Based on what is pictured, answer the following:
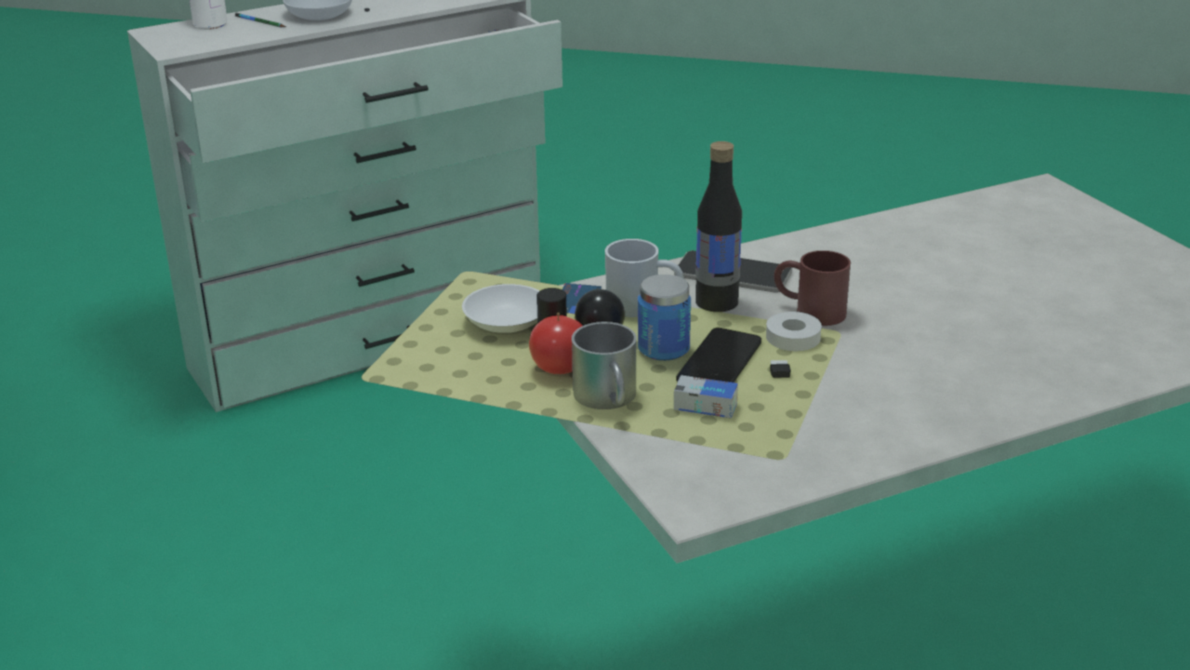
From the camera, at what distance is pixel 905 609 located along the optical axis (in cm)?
235.7

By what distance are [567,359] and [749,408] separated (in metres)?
0.234

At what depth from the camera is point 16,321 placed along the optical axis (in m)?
3.234

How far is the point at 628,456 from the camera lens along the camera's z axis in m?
1.690

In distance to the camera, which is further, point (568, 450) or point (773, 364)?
point (568, 450)

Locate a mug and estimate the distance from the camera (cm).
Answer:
[604, 365], 174.6 cm

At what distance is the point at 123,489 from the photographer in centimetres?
267.5

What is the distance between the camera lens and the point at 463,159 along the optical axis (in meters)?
2.858

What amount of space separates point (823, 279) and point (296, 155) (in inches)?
45.86

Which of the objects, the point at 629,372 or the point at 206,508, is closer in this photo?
the point at 629,372

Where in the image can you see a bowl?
(502, 307)

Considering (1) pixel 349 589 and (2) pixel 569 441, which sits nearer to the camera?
(1) pixel 349 589

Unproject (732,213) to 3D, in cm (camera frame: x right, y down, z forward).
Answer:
(18.1, -16.0, 192.1)

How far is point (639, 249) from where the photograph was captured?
78.84 inches

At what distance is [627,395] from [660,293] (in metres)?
0.144

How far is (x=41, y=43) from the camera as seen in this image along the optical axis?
4.926 meters

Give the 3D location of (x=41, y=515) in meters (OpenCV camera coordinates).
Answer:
(-0.992, 0.322, 2.609)

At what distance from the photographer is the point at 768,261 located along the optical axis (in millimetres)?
2100

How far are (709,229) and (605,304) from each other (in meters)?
0.176
